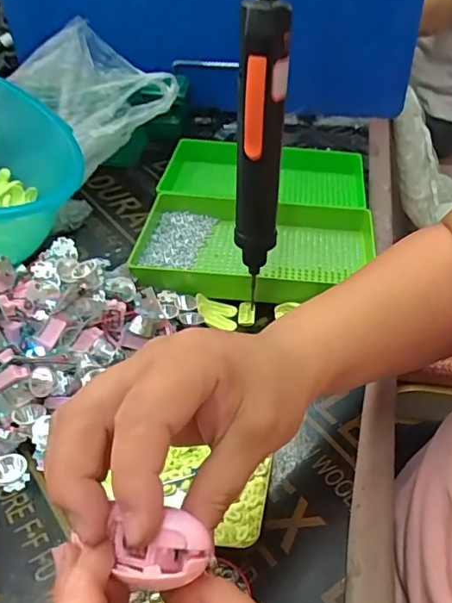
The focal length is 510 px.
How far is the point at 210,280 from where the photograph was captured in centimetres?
51.1

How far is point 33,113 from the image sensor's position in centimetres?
62.6

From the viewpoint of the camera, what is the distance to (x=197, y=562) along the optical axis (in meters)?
0.187

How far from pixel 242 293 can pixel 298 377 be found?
267mm

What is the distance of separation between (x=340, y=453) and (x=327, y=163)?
0.446m

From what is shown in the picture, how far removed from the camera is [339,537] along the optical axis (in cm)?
33.3

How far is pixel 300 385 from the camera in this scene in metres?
0.253

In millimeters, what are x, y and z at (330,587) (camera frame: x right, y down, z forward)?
(68, 187, 306)

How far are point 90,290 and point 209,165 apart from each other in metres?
0.327

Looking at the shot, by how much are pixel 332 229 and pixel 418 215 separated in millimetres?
476

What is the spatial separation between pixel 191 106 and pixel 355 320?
0.609 meters

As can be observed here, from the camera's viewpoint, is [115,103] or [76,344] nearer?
[76,344]

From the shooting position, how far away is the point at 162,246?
57.1 centimetres

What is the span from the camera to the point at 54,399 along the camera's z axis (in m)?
0.408

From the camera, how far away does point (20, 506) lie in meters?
0.365

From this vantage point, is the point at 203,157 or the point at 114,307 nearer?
the point at 114,307

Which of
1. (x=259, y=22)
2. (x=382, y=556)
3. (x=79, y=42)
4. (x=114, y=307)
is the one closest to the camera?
(x=382, y=556)

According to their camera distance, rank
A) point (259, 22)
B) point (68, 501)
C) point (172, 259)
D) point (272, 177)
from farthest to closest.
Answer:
point (172, 259) > point (272, 177) > point (259, 22) > point (68, 501)

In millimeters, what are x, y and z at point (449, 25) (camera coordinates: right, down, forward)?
(504, -608, 1197)

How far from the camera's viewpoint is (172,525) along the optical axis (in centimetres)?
19.1

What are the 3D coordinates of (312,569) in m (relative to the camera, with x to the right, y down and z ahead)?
(0.057, 0.181, 0.317)

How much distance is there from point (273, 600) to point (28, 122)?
56.1 centimetres
